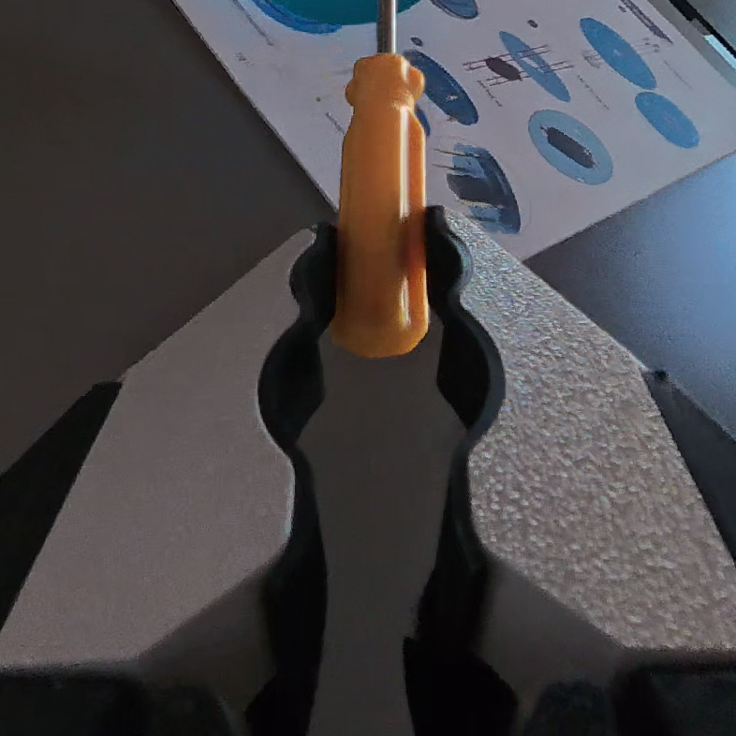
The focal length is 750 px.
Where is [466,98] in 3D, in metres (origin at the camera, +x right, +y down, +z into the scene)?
(0.039, -0.106, 0.281)

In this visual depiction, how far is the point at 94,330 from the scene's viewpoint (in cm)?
17.5

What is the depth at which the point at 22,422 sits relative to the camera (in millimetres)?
158

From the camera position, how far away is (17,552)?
76 mm

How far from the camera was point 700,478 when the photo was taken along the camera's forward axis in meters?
0.08

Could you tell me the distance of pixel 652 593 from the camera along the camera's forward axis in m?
0.07

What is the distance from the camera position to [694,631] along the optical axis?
67 mm

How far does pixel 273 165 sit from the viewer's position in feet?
0.73

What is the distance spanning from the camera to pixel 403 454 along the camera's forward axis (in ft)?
0.63

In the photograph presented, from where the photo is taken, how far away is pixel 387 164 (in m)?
0.14

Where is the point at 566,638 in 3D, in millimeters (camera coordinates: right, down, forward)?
(17, 23, 68)

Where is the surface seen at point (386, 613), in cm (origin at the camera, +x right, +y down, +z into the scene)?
(0.4, 5.2, 17.1)
